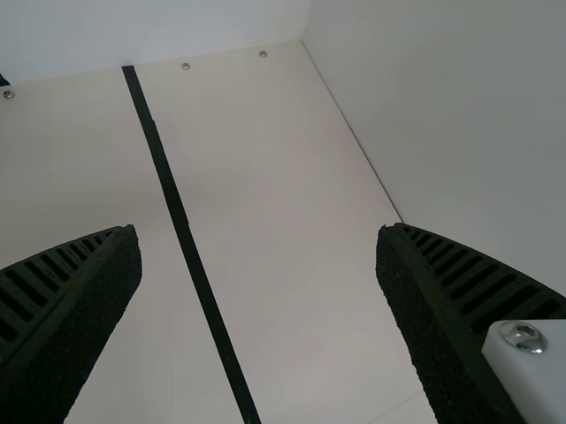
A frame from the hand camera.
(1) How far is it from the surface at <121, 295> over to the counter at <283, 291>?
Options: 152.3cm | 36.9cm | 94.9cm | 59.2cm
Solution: 36.9cm
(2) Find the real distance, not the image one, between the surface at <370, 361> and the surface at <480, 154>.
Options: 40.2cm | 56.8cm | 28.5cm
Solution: 28.5cm
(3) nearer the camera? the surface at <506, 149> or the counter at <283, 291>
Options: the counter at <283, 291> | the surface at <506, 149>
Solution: the surface at <506, 149>
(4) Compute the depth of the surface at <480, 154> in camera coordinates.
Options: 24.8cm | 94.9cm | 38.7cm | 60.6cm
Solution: 38.7cm
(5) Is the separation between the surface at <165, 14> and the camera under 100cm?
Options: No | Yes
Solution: Yes
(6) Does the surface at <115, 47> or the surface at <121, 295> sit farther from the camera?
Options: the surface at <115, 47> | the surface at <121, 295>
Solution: the surface at <115, 47>
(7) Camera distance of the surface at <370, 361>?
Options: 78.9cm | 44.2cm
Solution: 44.2cm
